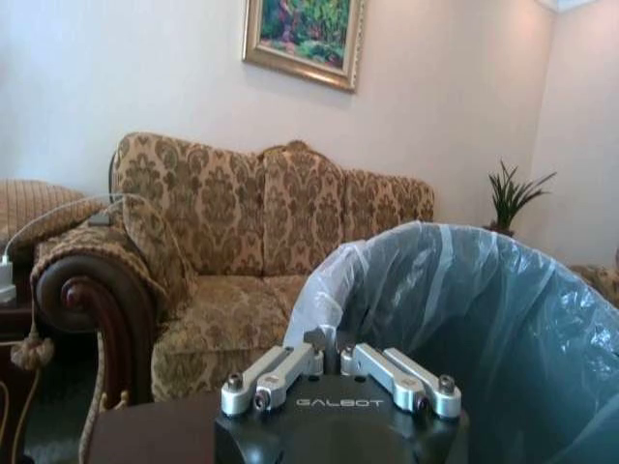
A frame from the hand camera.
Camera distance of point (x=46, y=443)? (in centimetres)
approx. 111.9cm
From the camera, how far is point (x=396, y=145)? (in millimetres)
approx. 2447mm
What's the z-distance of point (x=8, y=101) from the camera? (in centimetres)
approx. 148.4cm
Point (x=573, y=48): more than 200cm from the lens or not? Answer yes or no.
yes
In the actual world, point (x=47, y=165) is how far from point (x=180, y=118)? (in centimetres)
approx. 66.6cm
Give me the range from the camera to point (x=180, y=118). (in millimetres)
approx. 1801mm
